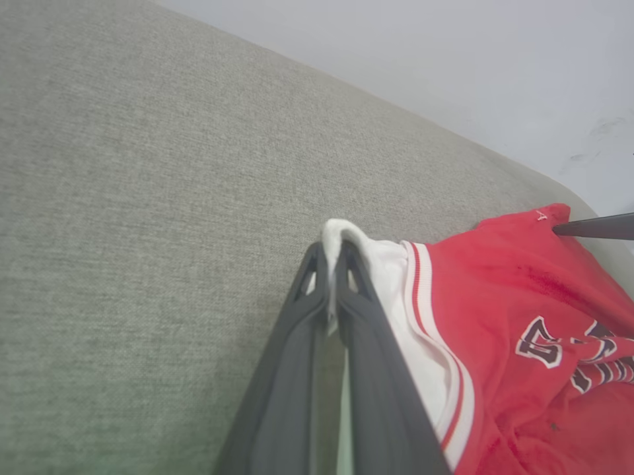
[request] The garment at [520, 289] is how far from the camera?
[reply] Around 22 centimeters.
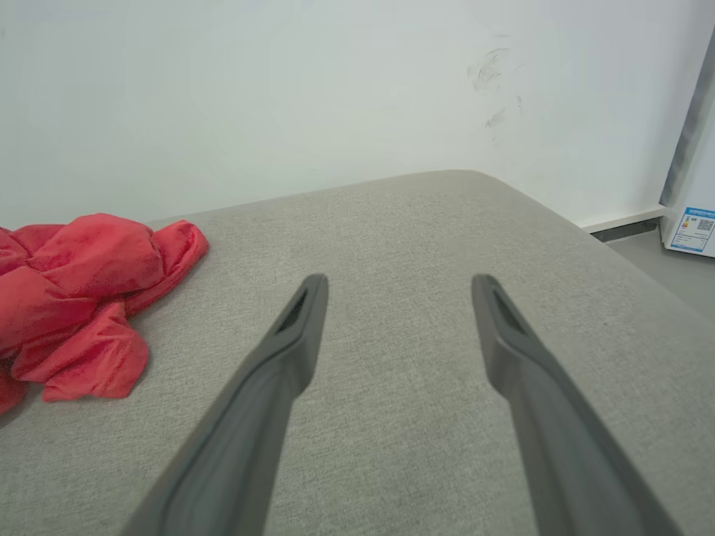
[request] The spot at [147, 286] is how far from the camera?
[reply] Around 30 centimeters.
